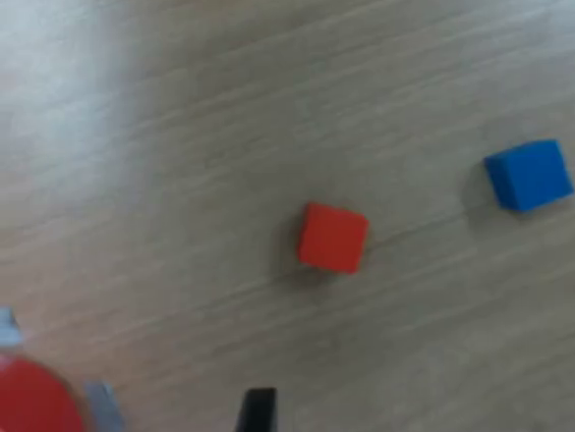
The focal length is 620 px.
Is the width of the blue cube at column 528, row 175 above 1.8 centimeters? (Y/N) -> Y
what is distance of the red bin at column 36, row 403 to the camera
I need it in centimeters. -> Close to 23.9 centimeters.
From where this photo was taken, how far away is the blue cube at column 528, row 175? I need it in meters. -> Depth: 0.272 meters.
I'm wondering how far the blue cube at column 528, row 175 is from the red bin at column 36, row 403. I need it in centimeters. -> About 21.9 centimeters, straight-line.
